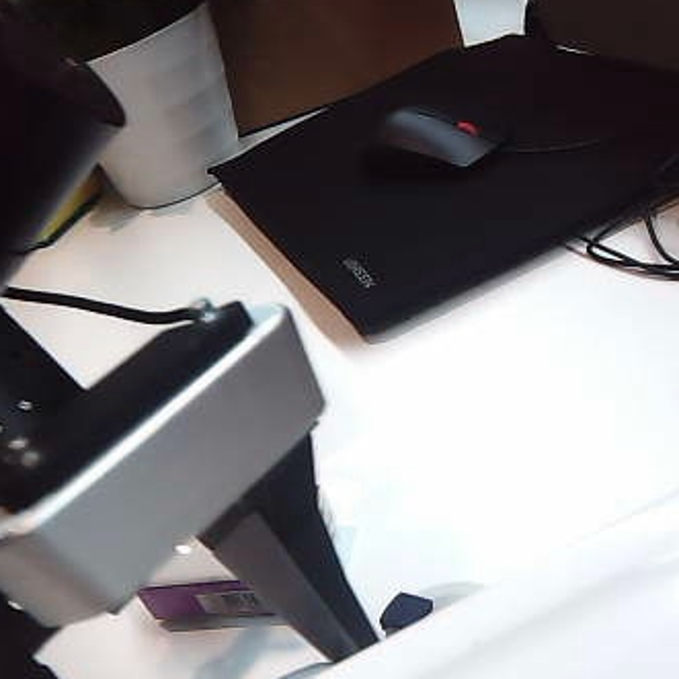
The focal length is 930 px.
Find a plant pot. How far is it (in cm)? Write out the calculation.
Pixel: (171, 87)
Edges: (146, 37), (179, 198)
Apparent span = √((179 − 146)² + (198 − 37)²) = 164 px
Real span ≈ 13.6 cm
Distance = focal length × real span / apparent span = 930 × 13.6 / 164 = 77.1 cm
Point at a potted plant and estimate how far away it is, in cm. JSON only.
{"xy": [138, 25], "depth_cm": 76.5}
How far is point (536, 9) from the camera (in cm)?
77.9
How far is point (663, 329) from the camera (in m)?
0.463
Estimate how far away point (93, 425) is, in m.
0.159
